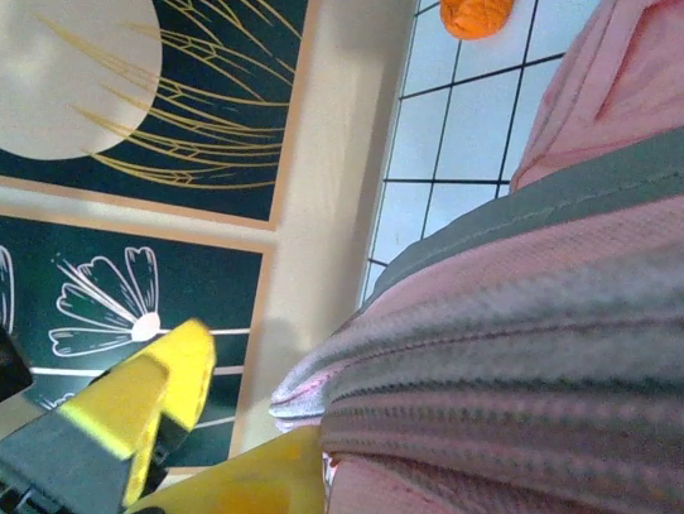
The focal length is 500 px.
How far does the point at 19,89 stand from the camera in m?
0.529

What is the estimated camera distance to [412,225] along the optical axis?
55.4cm

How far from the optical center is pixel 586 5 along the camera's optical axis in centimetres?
38.0

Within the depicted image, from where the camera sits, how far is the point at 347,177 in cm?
69.5

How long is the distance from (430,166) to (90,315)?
43.4cm

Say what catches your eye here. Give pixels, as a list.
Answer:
- ribbed pink fabric (531,341)

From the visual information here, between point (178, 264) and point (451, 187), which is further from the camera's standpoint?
point (178, 264)

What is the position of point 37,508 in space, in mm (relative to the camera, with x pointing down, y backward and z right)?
(105, -201, -128)

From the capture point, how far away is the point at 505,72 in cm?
45.2

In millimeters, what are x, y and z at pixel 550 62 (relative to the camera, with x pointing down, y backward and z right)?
(-155, -405, 167)

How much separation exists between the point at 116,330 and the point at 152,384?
0.443m

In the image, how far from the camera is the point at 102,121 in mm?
566

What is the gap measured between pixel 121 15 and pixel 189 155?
0.168 meters

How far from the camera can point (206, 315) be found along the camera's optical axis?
25.40 inches

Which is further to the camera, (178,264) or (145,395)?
(178,264)

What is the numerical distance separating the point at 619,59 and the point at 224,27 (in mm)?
456

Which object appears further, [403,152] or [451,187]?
[403,152]

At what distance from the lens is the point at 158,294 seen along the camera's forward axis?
0.617 meters
